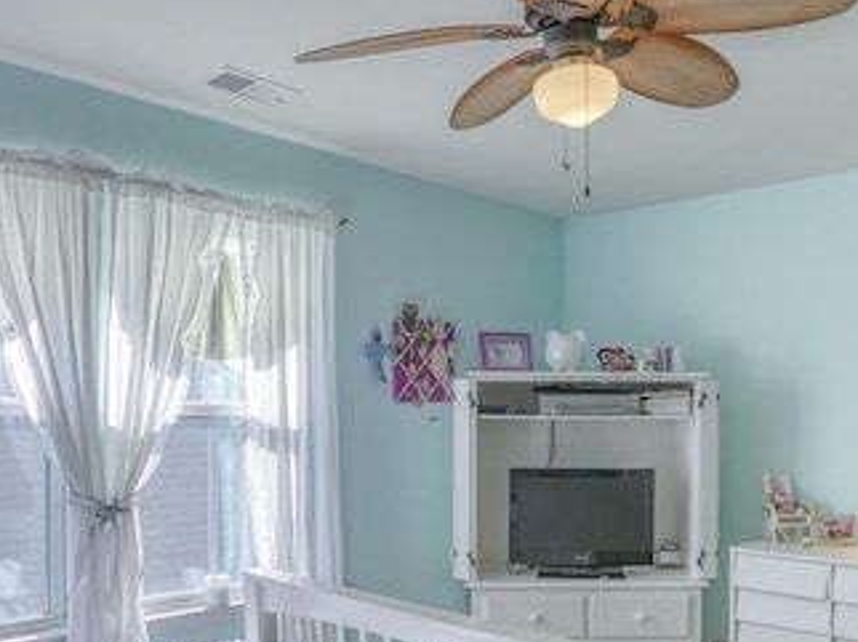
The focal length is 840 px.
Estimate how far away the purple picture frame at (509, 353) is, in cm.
413.1
